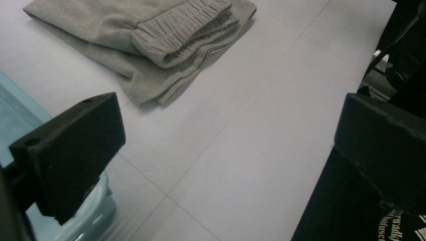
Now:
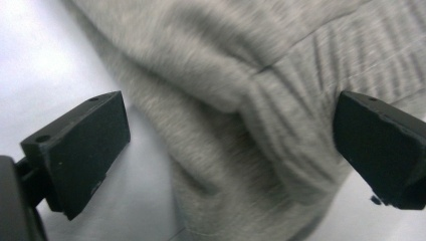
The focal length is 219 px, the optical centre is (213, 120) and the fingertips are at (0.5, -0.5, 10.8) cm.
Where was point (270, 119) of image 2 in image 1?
[139, 40]
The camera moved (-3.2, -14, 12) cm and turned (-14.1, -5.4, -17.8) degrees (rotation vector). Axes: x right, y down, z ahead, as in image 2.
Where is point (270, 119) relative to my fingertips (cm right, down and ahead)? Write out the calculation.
Match in image 1: (139, 40)
Lens distortion: small
Corrected for the turn = (139, 40) rotated by (14.1, 5.4, 17.8) degrees = (192, -44)
Parallax in y = -44 - 119 = -163 px
Pixels from centre = -44 - 120 = -164 px
Depth = (focal length × move down - pixels from centre × move ahead) / parallax = (219 × (-14) - (-164) × 12) / (-163) = (-3066 - (-1968)) / (-163) = -1098 / (-163) = 6.7 cm
Right of the camera = (x - centre x) × depth / focal length = (270 - 213) × 6.7 / 219 = 1.7 cm
Down from the camera = (y - centre y) × depth / focal length = (119 - 120) × 6.7 / 219 = 0.0 cm
From the fingertips = (right, down, depth) - fingertips = (1.7, 0.0, 6.7) - (0.5, -0.5, 10.8) = (1.2, 0.5, -4.1) cm
Between the fingers? maybe
